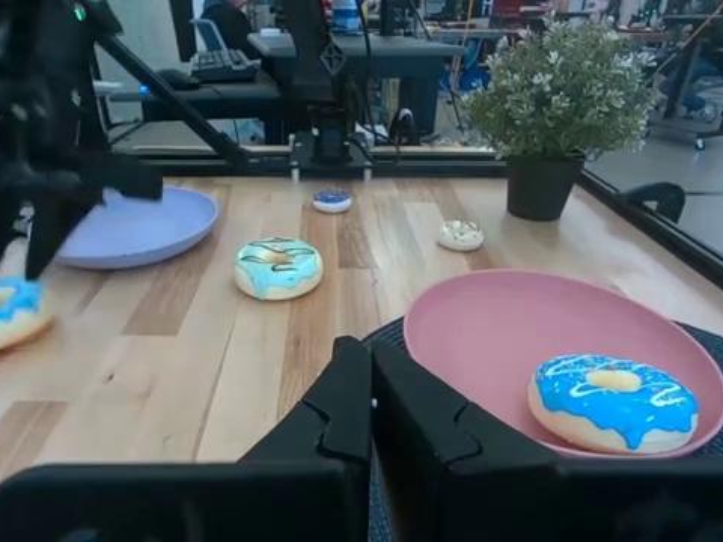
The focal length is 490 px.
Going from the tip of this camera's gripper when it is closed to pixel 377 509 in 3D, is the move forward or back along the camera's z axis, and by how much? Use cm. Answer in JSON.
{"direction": "forward", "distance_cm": 13.5}

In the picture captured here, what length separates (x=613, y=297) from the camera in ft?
1.294

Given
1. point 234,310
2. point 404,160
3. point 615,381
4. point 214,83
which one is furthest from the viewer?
point 214,83

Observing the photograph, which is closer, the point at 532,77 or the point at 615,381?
the point at 615,381

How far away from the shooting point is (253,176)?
0.719 metres

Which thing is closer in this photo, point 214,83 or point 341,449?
point 341,449

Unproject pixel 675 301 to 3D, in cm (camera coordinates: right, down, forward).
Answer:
(27.8, 2.8, 45.6)

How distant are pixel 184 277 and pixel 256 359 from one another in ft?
0.479

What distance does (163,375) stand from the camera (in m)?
0.328

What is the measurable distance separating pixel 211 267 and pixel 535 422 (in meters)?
0.317

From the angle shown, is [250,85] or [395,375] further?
[250,85]

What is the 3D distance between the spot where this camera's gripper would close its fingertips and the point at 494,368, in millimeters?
253

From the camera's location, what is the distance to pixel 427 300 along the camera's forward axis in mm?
372

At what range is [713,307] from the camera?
1.471ft

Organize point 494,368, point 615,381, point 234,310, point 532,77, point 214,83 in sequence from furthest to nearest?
point 214,83
point 532,77
point 234,310
point 494,368
point 615,381

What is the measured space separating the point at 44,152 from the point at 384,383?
0.322 metres

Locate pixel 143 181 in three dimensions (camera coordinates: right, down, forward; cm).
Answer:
(-15.2, -6.3, 32.9)

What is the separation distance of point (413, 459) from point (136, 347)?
0.336 m

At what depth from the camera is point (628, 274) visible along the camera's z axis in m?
0.499

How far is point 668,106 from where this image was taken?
3926 mm

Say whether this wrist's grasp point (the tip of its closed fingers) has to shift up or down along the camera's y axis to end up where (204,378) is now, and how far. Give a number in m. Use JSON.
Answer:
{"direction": "down", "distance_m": 0.055}

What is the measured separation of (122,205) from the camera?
56.8 centimetres

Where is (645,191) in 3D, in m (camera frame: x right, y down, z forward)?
(0.347, -0.097, 0.628)

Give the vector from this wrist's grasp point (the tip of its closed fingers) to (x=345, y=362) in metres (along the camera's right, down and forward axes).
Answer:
(-0.005, -0.002, -0.017)

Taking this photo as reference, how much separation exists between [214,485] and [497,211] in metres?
0.631

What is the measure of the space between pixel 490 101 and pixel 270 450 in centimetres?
55.6

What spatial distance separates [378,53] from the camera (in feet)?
3.560
